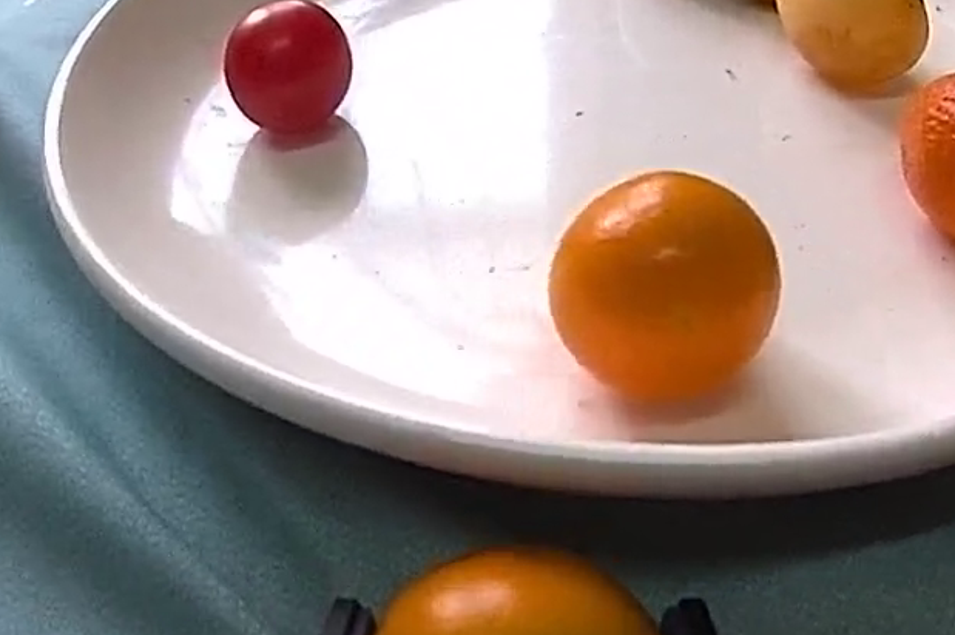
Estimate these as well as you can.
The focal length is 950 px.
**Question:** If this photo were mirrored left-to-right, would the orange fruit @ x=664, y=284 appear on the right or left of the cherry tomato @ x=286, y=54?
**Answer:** Left

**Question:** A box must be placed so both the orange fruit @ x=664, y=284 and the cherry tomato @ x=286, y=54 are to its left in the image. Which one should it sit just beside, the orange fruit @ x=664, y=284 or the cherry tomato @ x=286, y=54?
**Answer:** The orange fruit

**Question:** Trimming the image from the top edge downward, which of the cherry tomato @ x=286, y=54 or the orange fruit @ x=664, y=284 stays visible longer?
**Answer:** The orange fruit

